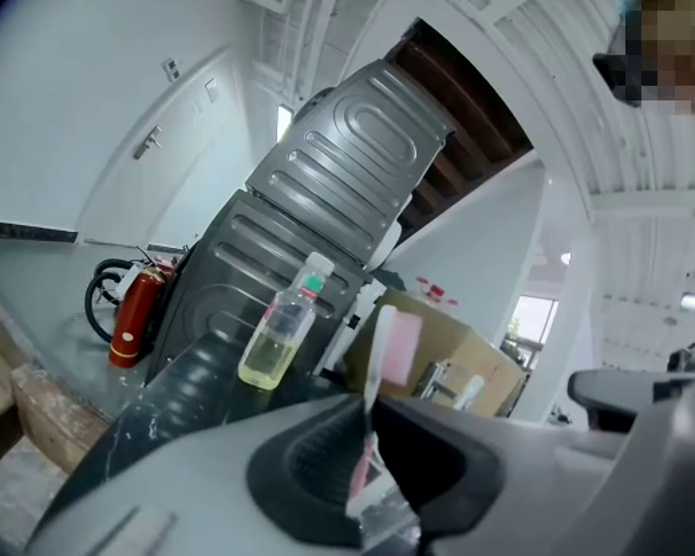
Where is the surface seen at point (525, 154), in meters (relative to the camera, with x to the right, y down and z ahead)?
(1.414, -1.046, 1.161)

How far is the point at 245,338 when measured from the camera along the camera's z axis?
58.5cm

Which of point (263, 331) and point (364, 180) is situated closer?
point (263, 331)

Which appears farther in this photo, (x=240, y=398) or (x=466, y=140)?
(x=466, y=140)

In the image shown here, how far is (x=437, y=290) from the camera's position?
816 mm

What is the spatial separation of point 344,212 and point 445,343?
51.8 centimetres

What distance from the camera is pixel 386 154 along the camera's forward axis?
2.235 feet

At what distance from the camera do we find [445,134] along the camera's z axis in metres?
0.76

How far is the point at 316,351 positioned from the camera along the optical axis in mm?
650

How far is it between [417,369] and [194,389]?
0.56 meters

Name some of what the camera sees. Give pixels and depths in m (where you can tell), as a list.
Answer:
- yellow bottle (284, 339): 0.264 m
- toothbrush (395, 344)

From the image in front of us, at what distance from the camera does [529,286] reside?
8.831 feet

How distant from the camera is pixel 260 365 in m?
0.25

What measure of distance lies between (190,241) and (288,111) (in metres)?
2.39

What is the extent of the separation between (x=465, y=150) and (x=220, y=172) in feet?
10.04

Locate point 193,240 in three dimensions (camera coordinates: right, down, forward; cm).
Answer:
(-250.3, -64.1, 288.6)

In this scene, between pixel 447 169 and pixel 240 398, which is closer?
pixel 240 398

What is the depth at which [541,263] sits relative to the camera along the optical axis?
6.976 feet
